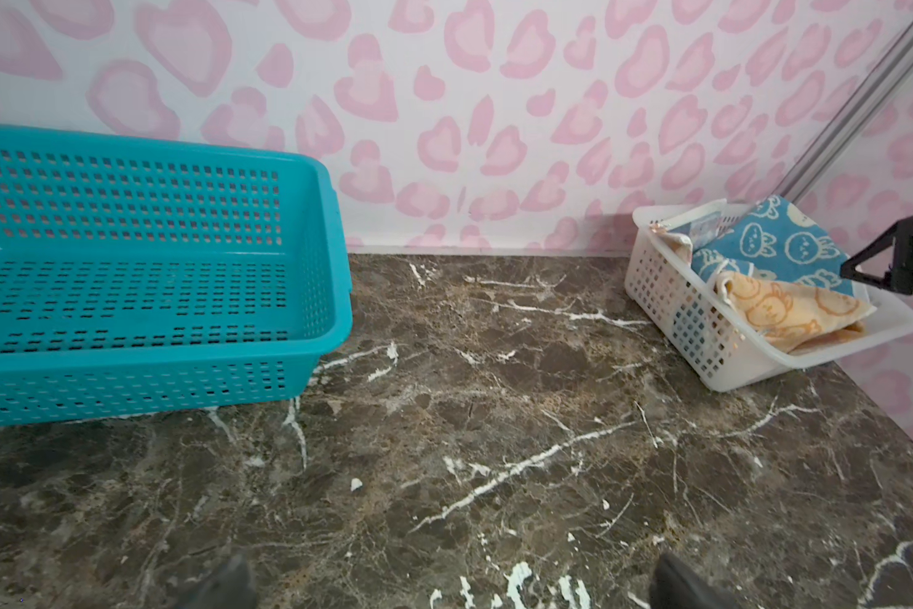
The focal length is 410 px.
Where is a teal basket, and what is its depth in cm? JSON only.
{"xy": [100, 276], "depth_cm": 41.3}
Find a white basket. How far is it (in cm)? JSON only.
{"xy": [728, 353], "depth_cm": 47.2}
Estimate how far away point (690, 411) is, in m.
0.491
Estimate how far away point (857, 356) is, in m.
0.666
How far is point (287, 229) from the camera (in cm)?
47.4
